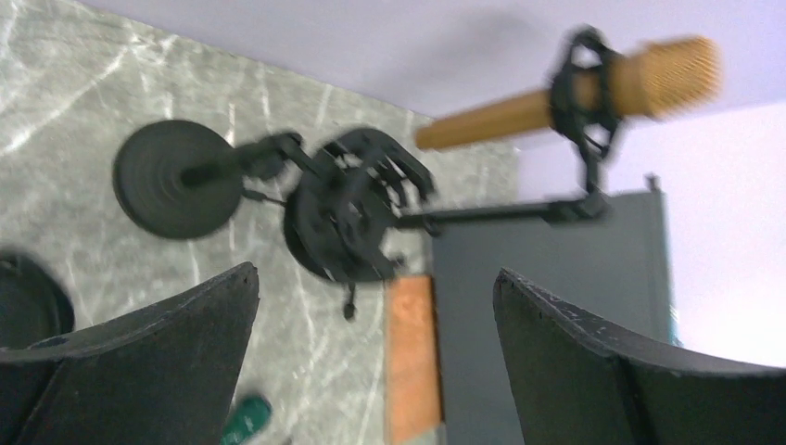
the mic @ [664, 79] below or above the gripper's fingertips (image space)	above
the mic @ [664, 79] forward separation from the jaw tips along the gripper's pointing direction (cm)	14
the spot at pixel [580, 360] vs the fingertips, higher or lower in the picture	lower
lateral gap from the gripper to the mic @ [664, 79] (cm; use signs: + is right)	17
